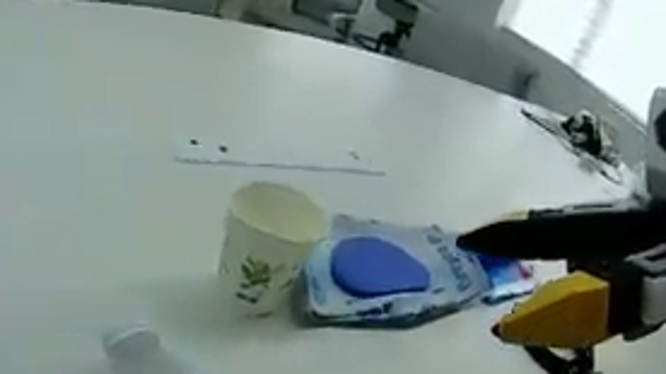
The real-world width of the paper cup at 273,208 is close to 6 cm.
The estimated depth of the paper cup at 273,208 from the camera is 37 cm.
